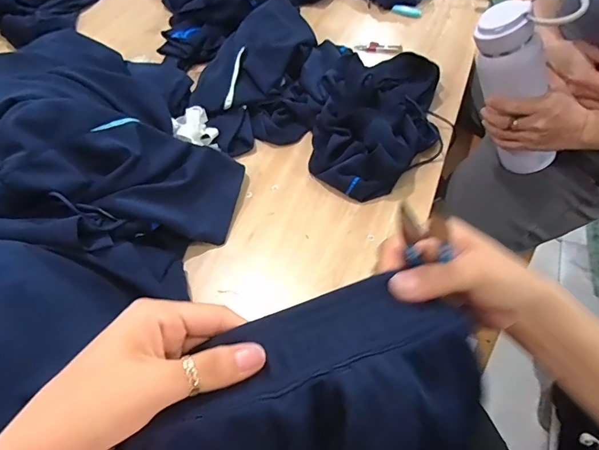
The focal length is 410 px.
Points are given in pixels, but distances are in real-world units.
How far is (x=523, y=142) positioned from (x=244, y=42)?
53.9 cm

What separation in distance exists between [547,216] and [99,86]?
708 millimetres

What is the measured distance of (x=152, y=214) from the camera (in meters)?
0.568

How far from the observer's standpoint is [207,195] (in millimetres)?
634

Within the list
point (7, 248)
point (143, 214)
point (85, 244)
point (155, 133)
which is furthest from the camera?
point (155, 133)

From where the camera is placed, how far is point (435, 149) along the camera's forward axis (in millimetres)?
690

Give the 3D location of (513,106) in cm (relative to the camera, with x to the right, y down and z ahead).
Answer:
(28.6, -15.8, 55.6)

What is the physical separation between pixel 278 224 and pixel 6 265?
0.355 m

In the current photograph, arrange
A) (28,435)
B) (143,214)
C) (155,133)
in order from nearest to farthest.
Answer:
(28,435)
(143,214)
(155,133)

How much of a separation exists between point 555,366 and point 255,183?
509mm

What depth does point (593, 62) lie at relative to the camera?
22.33 inches

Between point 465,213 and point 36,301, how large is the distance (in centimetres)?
61.6

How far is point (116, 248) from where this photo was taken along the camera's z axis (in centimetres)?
51.6

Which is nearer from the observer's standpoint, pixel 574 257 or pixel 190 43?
pixel 190 43

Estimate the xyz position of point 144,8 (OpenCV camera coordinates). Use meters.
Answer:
(-0.422, -0.588, 1.131)

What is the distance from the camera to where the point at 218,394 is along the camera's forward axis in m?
0.196

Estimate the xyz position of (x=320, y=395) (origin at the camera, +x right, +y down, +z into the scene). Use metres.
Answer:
(0.011, 0.087, 0.205)

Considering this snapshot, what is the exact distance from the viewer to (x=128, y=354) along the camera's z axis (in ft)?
0.632

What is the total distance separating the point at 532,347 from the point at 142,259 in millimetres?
450

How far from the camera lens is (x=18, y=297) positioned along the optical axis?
384mm

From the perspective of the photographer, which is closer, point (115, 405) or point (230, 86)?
point (115, 405)

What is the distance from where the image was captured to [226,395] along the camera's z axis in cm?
19.7
